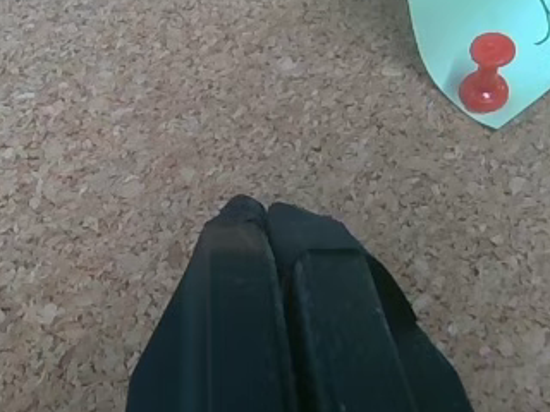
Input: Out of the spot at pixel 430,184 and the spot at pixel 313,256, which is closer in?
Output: That would be the spot at pixel 313,256.
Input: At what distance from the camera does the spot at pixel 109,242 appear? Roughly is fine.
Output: I'd estimate 106 mm.
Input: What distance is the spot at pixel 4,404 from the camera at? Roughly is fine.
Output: The depth is 93 mm.
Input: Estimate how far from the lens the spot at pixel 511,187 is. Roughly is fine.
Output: Somewhere near 112 mm.
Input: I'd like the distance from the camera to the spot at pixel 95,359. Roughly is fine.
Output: I'd say 96 mm.
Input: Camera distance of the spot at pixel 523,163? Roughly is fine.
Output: Maybe 114 mm.
